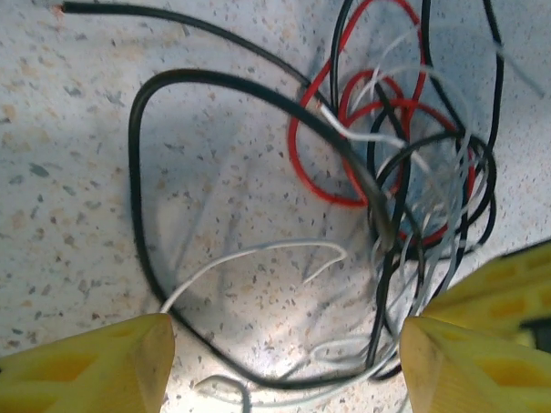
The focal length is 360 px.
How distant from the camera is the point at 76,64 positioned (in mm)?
109

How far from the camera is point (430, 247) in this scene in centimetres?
17.3

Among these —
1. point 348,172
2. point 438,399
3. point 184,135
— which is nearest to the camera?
point 438,399

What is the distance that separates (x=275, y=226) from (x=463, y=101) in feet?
0.49

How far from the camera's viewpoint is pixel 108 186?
111 mm

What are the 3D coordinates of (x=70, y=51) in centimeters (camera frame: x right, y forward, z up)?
(-6.3, 10.9, 4.8)

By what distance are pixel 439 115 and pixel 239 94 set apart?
0.368ft

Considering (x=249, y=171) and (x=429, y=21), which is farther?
(x=429, y=21)

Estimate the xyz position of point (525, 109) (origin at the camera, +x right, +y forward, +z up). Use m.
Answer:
(0.176, 0.244, 0.068)

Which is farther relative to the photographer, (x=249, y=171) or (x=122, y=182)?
(x=249, y=171)

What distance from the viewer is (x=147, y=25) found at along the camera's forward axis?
121mm

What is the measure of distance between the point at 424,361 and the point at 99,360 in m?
0.07

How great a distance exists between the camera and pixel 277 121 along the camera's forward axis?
14.3 cm

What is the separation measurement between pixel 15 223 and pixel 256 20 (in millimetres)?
112

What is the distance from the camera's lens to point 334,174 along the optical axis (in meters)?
0.15

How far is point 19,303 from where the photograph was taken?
98 millimetres

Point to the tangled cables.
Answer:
(391, 169)

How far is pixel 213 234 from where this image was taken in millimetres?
126
